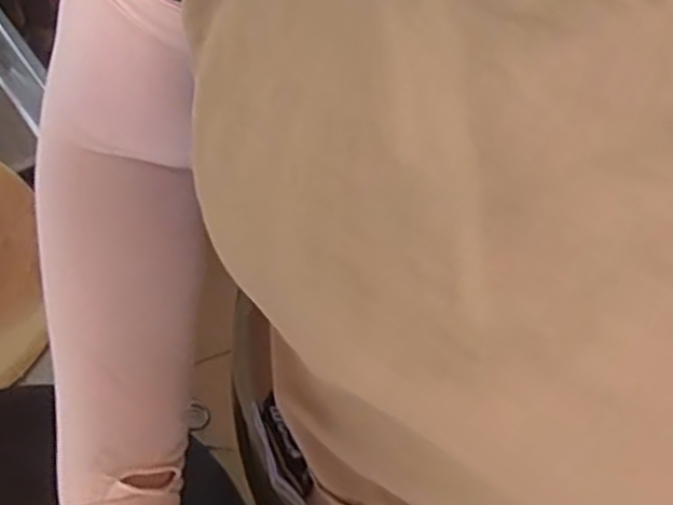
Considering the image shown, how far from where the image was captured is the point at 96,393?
344 millimetres

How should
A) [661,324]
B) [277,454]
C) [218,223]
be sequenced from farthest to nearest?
[277,454], [218,223], [661,324]

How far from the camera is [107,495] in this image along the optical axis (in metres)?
0.33

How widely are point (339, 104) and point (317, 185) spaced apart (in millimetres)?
25

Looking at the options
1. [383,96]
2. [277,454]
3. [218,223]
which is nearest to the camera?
[383,96]

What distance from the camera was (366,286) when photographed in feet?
0.73

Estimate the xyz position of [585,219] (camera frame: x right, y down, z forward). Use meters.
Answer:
(0.054, -0.007, 0.178)

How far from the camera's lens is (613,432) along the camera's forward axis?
19.0 cm

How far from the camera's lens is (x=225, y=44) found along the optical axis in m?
0.22

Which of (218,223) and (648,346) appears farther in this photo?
(218,223)

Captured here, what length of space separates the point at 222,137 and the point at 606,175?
0.12 metres

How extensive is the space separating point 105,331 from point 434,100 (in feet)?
0.72

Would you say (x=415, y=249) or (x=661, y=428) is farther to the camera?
(x=415, y=249)

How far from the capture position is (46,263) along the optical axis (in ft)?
1.19

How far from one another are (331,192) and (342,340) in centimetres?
4.6

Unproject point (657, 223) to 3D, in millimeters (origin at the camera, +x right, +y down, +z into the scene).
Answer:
(65, -6, 169)

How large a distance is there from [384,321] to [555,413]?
5.2 cm

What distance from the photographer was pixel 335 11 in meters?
0.20

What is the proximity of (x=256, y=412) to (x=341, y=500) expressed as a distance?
0.323ft

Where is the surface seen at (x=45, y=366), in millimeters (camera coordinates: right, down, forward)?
(-213, 83, 532)

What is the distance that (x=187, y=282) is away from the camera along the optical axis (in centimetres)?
37.1

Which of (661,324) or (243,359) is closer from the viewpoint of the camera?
(661,324)

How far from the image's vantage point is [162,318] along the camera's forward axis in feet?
1.19
